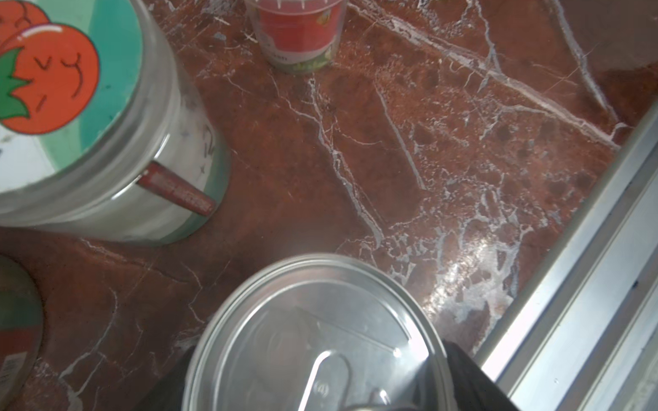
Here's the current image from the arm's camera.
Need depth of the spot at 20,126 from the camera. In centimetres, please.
7.5 cm.
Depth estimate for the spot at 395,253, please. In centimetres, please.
16.0 cm.
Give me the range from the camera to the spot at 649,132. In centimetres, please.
18.5 cm.
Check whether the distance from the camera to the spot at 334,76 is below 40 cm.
Yes.
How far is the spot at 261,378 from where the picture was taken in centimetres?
7.8 cm.
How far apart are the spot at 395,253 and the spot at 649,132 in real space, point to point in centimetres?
18.3 cm.
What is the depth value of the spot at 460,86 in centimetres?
18.4 cm.
